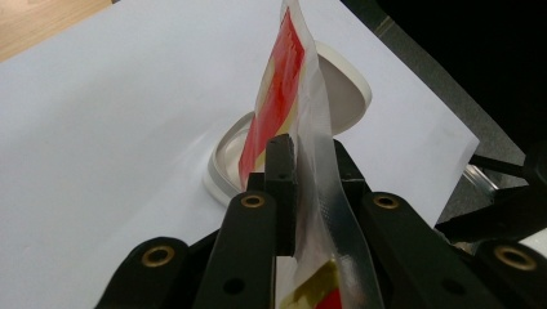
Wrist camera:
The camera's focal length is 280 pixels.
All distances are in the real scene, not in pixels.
distance the spot at pixel 84,63 to the spot at pixel 114,243 ... 20 cm.
front-most of the spot at pixel 465,241, the spot at pixel 167,161 ... The spot at pixel 167,161.
est. distance the spot at pixel 9,138 to the spot at pixel 177,193 ... 17 cm.
direct distance the spot at pixel 227,198–the spot at pixel 167,161 ... 8 cm.
camera-to-spot at pixel 9,138 distance ... 27 cm.
measured depth of the spot at pixel 177,193 ... 30 cm.
the spot at pixel 84,63 observed depth ... 31 cm.
the spot at pixel 227,198 depth from viewpoint ... 31 cm.
